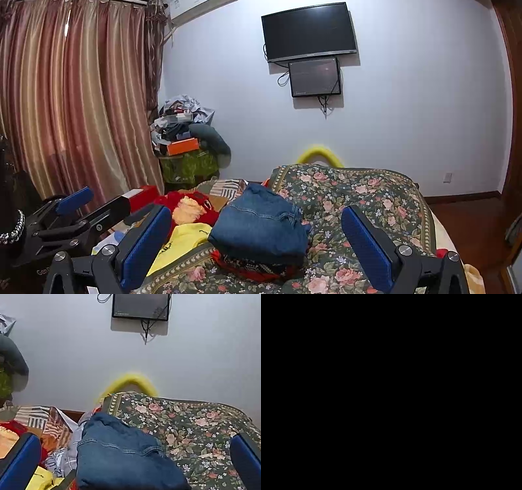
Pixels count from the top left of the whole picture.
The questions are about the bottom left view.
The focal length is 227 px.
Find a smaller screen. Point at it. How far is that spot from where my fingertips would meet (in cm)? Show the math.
Where the fingertips would meet: at (132, 429), depth ≈ 13.1 cm
Smaller screen: at (141, 303), depth ≈ 148.2 cm
Ahead = object depth − fingertip depth = 148.2 − 13.1 = 135.1 cm
Right of the fingertips ≈ 5.6 cm
Down from the fingertips ≈ -48.2 cm
Distance = √(ahead² + right² + down²) = √(135.1² + 5.6² + (-48.2)²) = 143.6 cm
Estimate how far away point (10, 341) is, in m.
1.446
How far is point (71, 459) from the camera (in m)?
0.655
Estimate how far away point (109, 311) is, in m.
1.563
